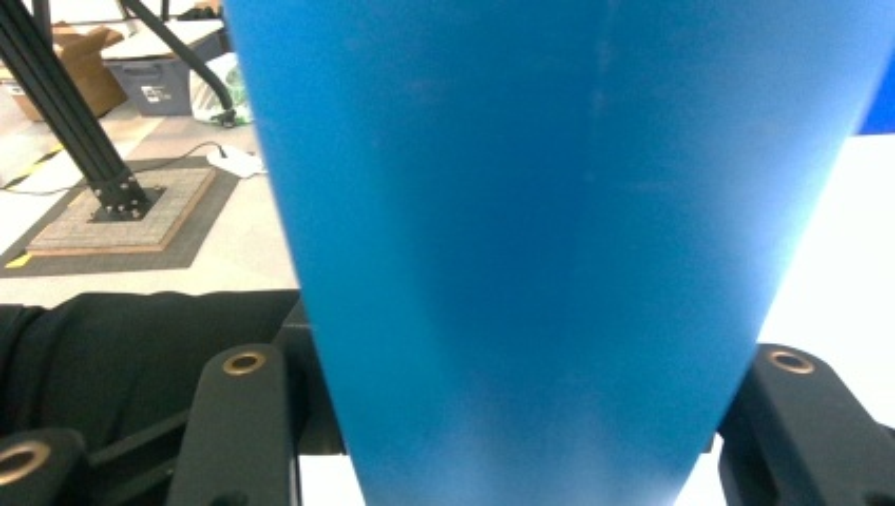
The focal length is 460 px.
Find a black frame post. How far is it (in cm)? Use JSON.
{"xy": [72, 117], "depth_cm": 139.3}
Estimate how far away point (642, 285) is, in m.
0.047
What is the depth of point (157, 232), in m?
1.467
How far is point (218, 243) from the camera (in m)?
1.412
